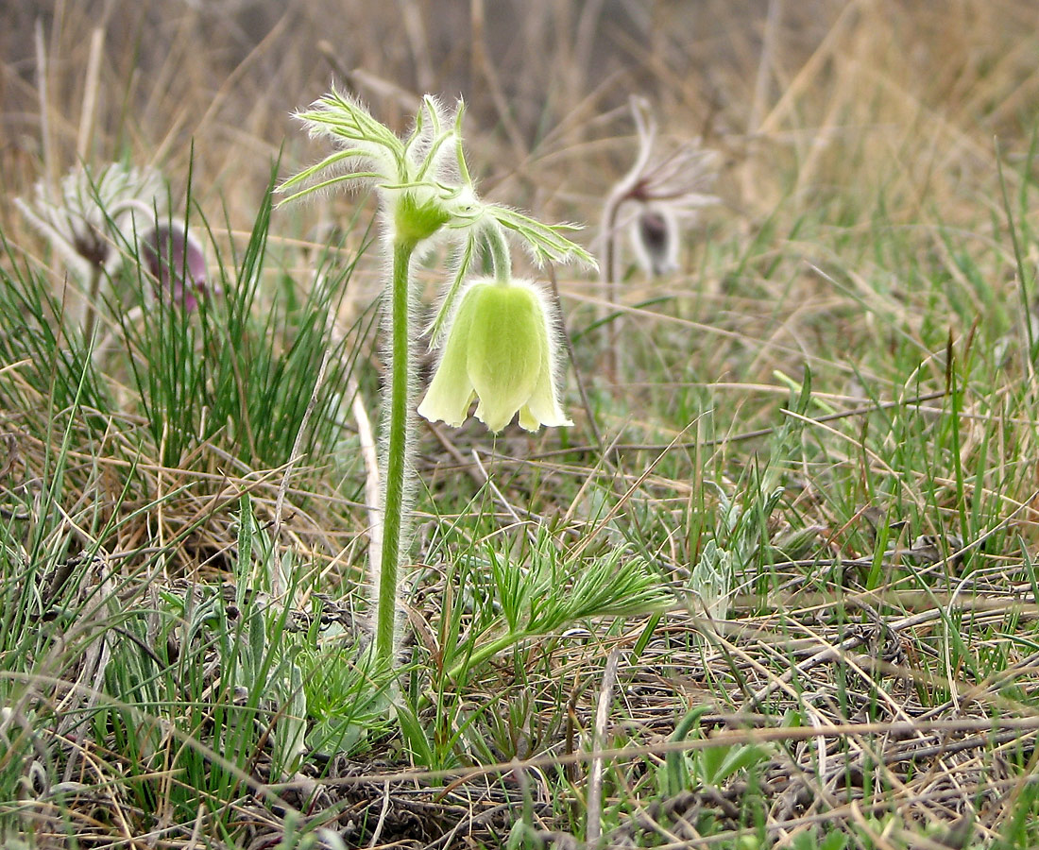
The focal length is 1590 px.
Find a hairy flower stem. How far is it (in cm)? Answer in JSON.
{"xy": [394, 456], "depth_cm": 44.1}
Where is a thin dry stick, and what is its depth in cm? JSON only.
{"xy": [284, 484], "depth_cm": 48.4}
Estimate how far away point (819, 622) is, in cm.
50.4
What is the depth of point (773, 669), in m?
0.472
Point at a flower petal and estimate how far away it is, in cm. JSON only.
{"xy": [505, 351], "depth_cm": 43.2}
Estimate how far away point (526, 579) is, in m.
0.451
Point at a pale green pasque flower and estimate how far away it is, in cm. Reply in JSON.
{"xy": [498, 360], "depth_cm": 43.1}
